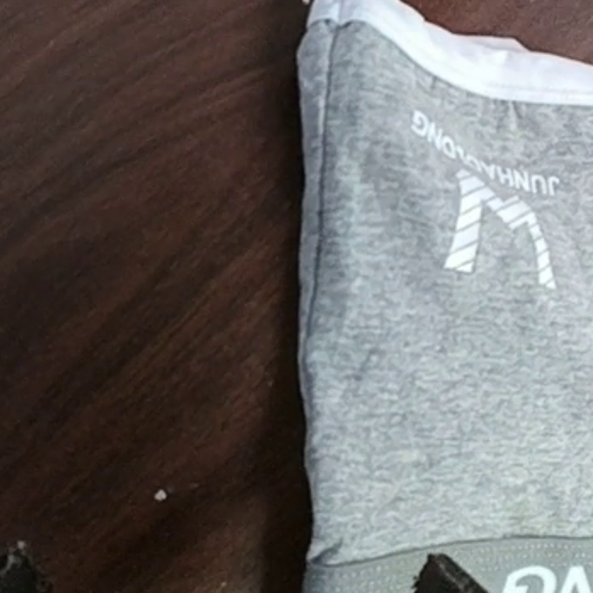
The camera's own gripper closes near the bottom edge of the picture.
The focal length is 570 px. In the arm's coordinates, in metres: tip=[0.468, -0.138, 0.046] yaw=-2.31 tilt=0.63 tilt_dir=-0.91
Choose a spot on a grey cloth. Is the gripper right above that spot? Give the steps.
Grey cloth: pixel (522, 357)
Spot straight below the gripper: (206, 545)
Error right in the picture ≈ 0.080 m
Error up in the picture ≈ 0.044 m
Picture right, in the arm's axes = (cos(yaw), sin(yaw)) = (cos(-2.31), sin(-2.31)) = (-0.674, -0.739)
Picture up, in the arm's axes = (-sin(yaw), cos(yaw)) = (0.739, -0.674)
Move = error right * picture right + error up * picture up = 0.080 * (-0.674, -0.739) + 0.044 * (0.739, -0.674) = (-0.021, -0.089) m
Goal = tip + move = (0.468, -0.138) + (-0.021, -0.089) = (0.447, -0.227) m
Length of the move = sqrt((-0.021)^2 + (-0.089)^2) = 0.091 m
Lined up (within 0.02 m)? 0.091 >= 0.02, so no
